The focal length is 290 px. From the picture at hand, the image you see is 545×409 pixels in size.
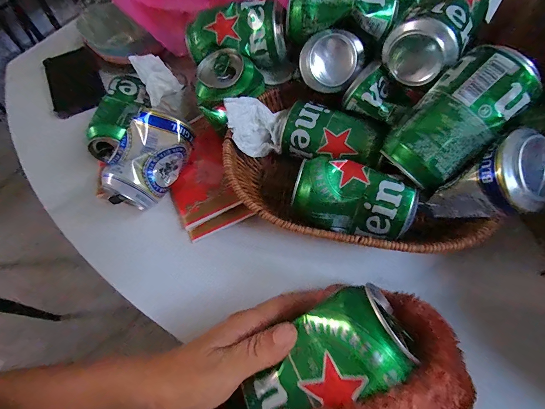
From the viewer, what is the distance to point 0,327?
48.85 inches

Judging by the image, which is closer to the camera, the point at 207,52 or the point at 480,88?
the point at 480,88

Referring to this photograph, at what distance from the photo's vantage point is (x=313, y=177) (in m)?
0.274

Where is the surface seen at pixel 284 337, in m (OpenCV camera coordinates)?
(0.008, 0.083, 0.184)

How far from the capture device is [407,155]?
10.01 inches

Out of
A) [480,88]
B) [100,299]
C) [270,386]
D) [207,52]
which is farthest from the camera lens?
[100,299]

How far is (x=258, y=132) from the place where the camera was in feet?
1.104

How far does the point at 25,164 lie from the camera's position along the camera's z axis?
0.463 m

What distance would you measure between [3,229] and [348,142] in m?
1.462

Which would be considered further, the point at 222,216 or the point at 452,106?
the point at 222,216

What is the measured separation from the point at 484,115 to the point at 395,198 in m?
0.088

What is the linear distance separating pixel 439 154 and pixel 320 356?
177mm

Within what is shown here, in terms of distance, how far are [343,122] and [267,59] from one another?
0.119 metres

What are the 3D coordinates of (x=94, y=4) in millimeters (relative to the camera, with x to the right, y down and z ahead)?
(-292, -329, 485)

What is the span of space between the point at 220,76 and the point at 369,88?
0.153m

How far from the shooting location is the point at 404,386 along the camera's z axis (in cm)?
15.9

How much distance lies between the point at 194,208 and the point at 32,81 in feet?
1.558

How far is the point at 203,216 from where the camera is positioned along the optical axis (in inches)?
12.83

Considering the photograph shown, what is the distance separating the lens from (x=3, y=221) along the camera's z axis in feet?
3.857

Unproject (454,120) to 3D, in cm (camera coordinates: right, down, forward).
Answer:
(13.9, -6.5, 22.6)

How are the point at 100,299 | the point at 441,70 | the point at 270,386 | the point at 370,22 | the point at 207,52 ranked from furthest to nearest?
the point at 100,299
the point at 207,52
the point at 370,22
the point at 441,70
the point at 270,386

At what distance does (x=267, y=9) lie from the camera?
0.305 meters

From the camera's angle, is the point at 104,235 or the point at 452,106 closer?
the point at 452,106
